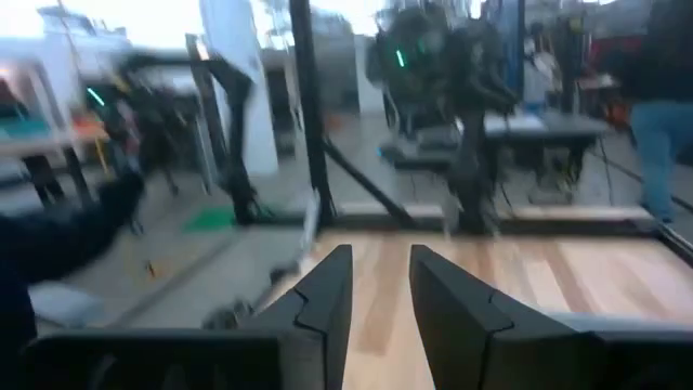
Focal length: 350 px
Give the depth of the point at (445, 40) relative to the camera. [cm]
49.9
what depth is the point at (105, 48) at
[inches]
149.8
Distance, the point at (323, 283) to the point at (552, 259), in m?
0.727
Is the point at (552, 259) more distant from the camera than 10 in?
yes
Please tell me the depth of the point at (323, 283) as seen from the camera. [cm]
7.8
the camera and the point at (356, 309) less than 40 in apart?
yes
